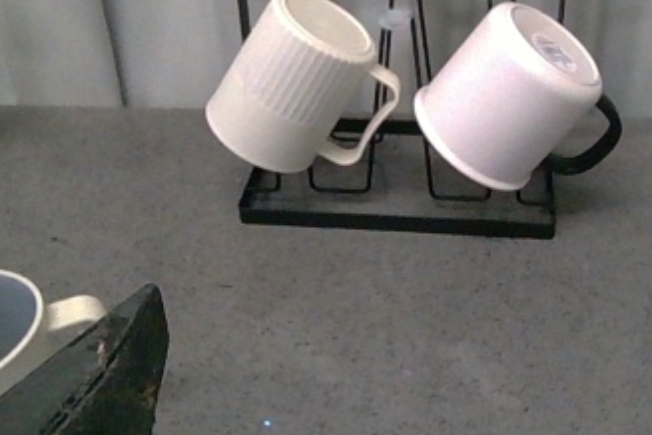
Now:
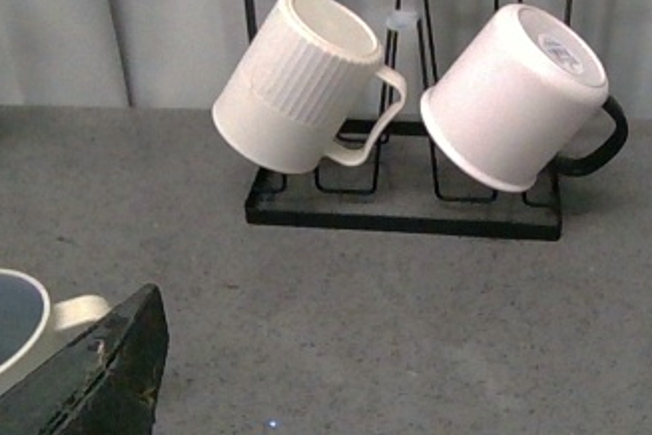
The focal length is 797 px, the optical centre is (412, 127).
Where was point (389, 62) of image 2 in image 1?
[383, 61]
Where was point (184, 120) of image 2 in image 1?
[178, 120]
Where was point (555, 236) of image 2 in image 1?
[549, 234]
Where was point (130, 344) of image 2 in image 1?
on the gripper
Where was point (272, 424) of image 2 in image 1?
[266, 423]
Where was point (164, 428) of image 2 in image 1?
[159, 428]
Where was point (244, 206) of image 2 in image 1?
[238, 206]
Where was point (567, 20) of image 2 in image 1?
[560, 19]
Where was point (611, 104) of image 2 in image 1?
[604, 102]
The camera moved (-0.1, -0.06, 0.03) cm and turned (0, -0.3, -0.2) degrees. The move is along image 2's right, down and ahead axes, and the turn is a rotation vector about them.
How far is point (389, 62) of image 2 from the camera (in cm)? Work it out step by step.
Match in image 1: (383, 61)
Lens distortion: small
Without the rotation = (383, 61) rotated by (0, 0.3, 0.2) degrees = (387, 61)
Shift in x = 387 - 389 = -2 px, too small to triangulate
Depth by eye ≈ 54.4 cm
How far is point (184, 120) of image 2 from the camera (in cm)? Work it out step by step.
Match in image 1: (178, 120)
Lens distortion: small
Without the rotation = (178, 120) rotated by (0, 0.3, 0.2) degrees = (183, 119)
Shift in x = 183 - 184 = -1 px, too small to triangulate
Depth by eye ≈ 69.8 cm
